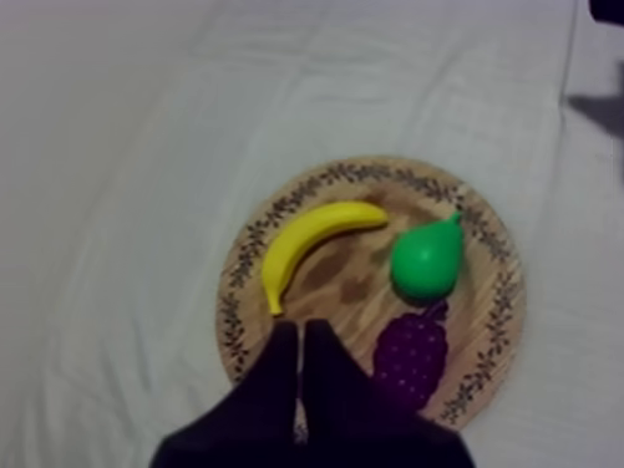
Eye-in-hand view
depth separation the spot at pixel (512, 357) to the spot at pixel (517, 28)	0.136 m.
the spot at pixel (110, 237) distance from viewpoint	0.631 m.
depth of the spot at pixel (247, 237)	0.554 m.
